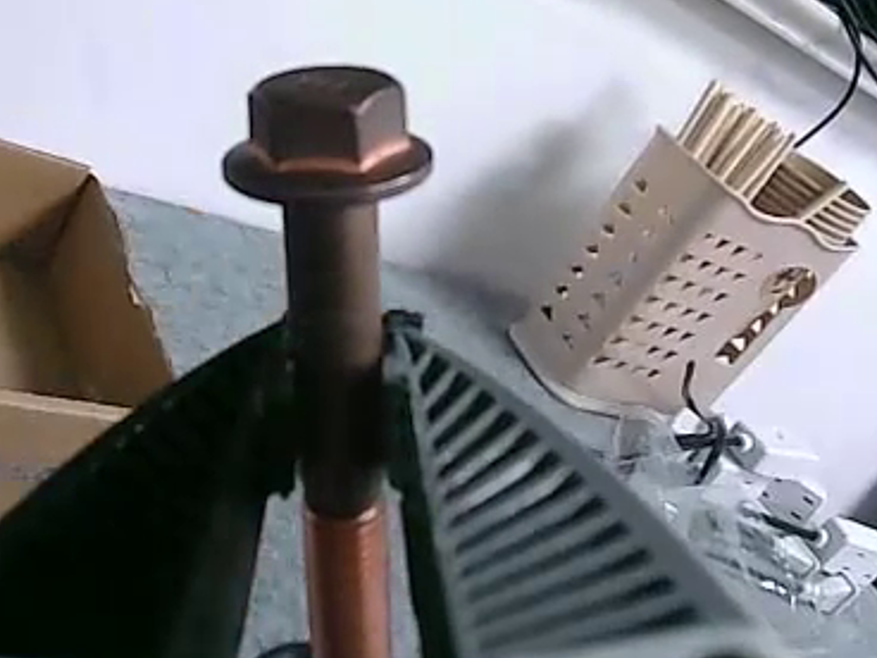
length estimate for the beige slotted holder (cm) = 23.1
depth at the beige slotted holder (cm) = 66.2
